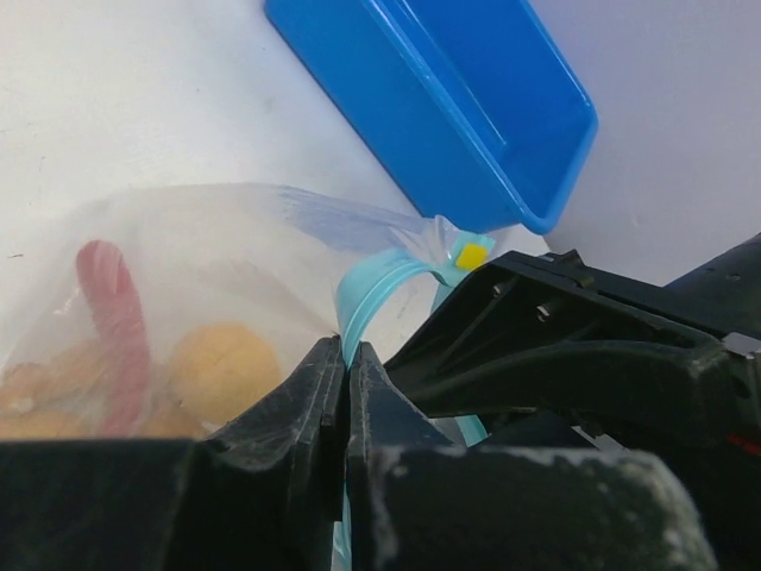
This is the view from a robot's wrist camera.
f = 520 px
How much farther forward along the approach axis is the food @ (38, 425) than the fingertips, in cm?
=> 4.3 cm.
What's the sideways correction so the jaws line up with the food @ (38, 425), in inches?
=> Left: 7.3 in.
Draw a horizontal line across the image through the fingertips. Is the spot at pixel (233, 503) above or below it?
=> Below.
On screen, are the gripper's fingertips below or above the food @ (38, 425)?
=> Above.
